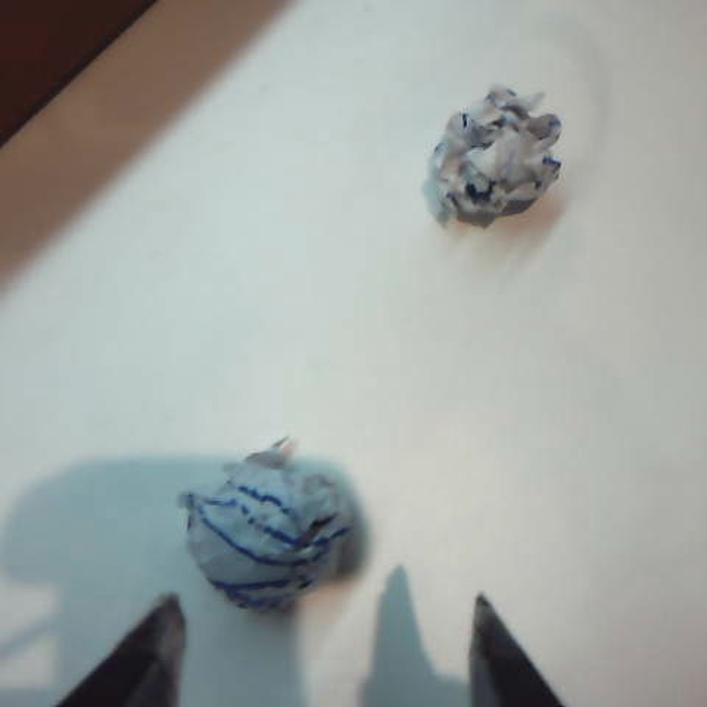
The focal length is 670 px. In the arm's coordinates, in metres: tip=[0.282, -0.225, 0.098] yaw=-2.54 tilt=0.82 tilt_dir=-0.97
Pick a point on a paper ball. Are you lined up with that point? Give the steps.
Paper ball: pixel (264, 528)
Where the gripper would land, going straight down: (347, 603)
Error right in the picture: about -0.015 m
Error up in the picture: about 0.015 m
Picture right, in the arm's axes = (cos(yaw), sin(yaw)) = (cos(-2.54), sin(-2.54)) = (-0.824, -0.566)
Picture up, in the arm's axes = (-sin(yaw), cos(yaw)) = (0.566, -0.824)
Move = error right * picture right + error up * picture up = -0.015 * (-0.824, -0.566) + 0.015 * (0.566, -0.824) = (0.021, -0.004) m
Target = tip + move = (0.282, -0.225) + (0.021, -0.004) = (0.303, -0.229) m
Distance to move = sqrt(0.021^2 + (-0.004)^2) = 0.021 m
Lined up (within 0.02 m)? 0.021 >= 0.02, so no
